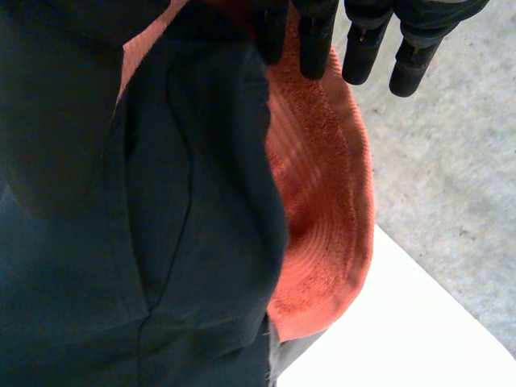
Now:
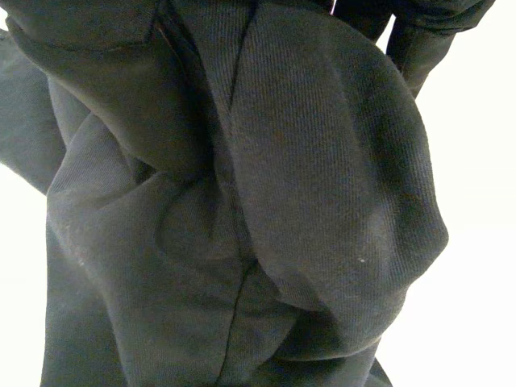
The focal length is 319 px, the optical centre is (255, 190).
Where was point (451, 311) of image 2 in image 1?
[379, 331]
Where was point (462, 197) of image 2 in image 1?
[399, 226]
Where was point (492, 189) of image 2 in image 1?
[424, 221]
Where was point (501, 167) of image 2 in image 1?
[433, 202]
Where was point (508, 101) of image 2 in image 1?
[442, 144]
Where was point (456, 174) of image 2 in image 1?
[395, 205]
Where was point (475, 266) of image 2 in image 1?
[404, 290]
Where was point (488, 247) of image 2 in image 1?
[417, 273]
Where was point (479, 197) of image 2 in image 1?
[413, 227]
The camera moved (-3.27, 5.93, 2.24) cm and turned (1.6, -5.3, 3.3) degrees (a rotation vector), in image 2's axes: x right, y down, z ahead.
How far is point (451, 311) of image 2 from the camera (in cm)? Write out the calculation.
In image 1: (379, 331)
Lens distortion: small
With the camera's turn undone = (379, 331) rotated by (-1.6, 5.3, -3.3) degrees = (425, 339)
Shift in y = 339 − 311 = 28 px
Pixels from centre = 339 − 190 = 149 px
Depth = (focal length × move down − pixels from centre × move ahead) ÷ shift = (319 × 5.93 − 149 × 2.24) ÷ 28 = (1891.67 − 333.76) ÷ 28 = 1557.91 ÷ 28 = 55.6 cm
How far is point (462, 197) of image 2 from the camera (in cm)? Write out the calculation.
In image 1: (399, 226)
Lens distortion: small
With the camera's turn undone = (399, 226) rotated by (-1.6, 5.3, -3.3) degrees = (439, 227)
Shift in y = 227 − 197 = 30 px
Pixels from centre = 227 − 190 = 37 px
Depth = (focal length × move down − pixels from centre × move ahead) ÷ shift = (319 × 5.93 − 37 × 2.24) ÷ 30 = (1891.67 − 82.88) ÷ 30 = 1808.79 ÷ 30 = 60.3 cm
